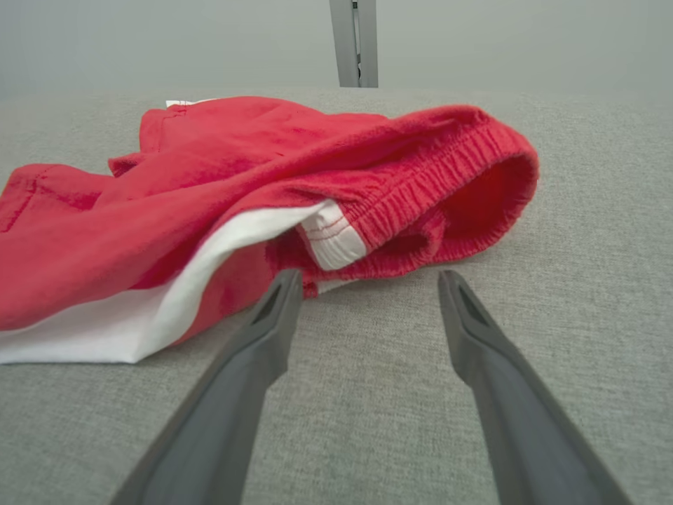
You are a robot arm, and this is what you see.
Query: How far does the camera sit from point (617, 32)? Tell me briefly.
Result: 48 centimetres, roughly.
Query: Between point (97, 62) and point (132, 435), which is nearer the lens? Tell me briefly.
Result: Point (132, 435) is nearer.
Query: distance point (669, 415) and the waistband at pixel (442, 182)
Tell me briefly.
Result: approx 12 centimetres
Query: please estimate depth for the waistband at pixel (442, 182)
Tell me briefly.
Result: It's about 12 centimetres away.
Query: Of point (606, 193) and point (87, 294), which sits deeper in the scene? Tell me briefly.
Result: Point (606, 193) is the more distant one.
